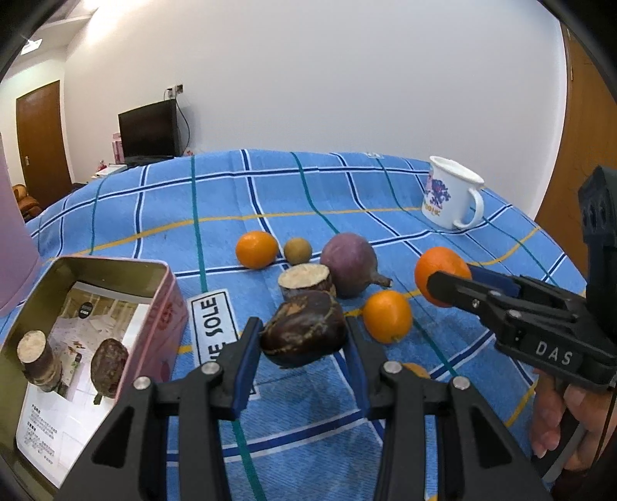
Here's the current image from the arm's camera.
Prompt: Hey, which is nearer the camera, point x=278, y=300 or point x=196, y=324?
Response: Comparing point x=278, y=300 and point x=196, y=324, the smaller distance from the camera belongs to point x=196, y=324.

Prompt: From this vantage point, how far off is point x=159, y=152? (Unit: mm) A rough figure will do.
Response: The camera is separated from point x=159, y=152 by 1404mm.

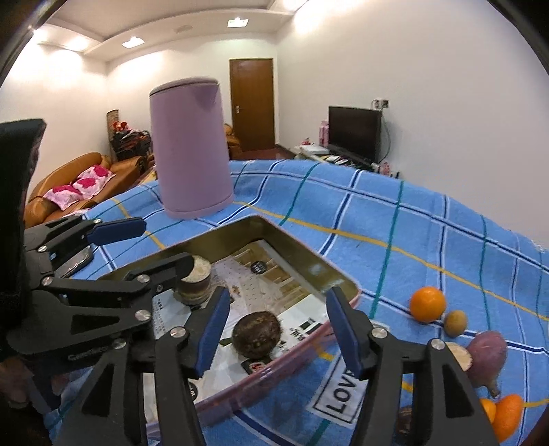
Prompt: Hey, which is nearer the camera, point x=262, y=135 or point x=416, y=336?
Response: Comparing point x=262, y=135 and point x=416, y=336, the smaller distance from the camera belongs to point x=416, y=336.

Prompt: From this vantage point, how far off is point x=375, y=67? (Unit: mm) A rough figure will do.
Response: The camera is separated from point x=375, y=67 by 1311mm.

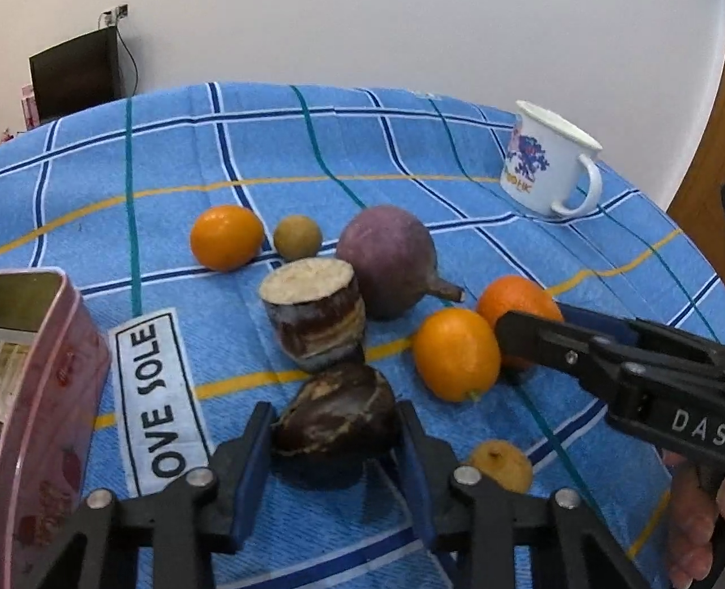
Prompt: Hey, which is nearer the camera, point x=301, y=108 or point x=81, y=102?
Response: Comparing point x=301, y=108 and point x=81, y=102, the smaller distance from the camera belongs to point x=301, y=108.

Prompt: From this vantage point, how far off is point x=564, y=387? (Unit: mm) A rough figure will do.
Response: The camera is separated from point x=564, y=387 by 160mm.

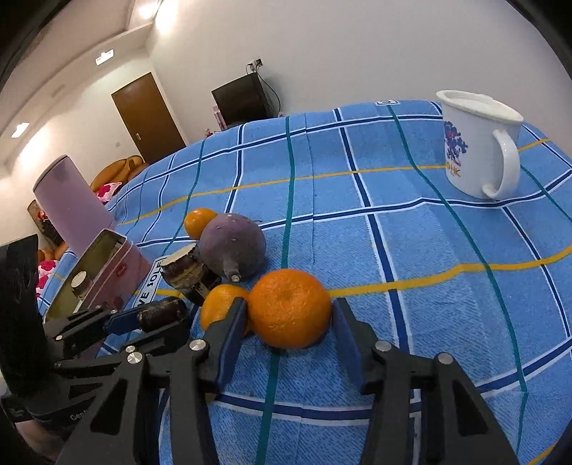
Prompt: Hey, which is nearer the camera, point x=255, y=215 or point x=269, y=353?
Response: Comparing point x=255, y=215 and point x=269, y=353, the smaller distance from the camera belongs to point x=269, y=353.

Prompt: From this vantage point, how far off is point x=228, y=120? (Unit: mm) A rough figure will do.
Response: The camera is separated from point x=228, y=120 by 1901mm.

